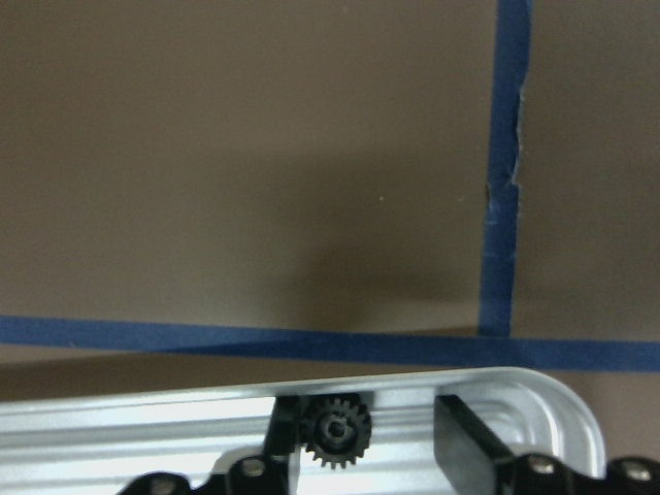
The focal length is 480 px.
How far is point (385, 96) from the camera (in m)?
0.145
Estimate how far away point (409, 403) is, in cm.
14.8
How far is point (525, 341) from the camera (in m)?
0.149
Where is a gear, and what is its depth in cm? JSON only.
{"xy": [335, 425], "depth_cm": 14.7}
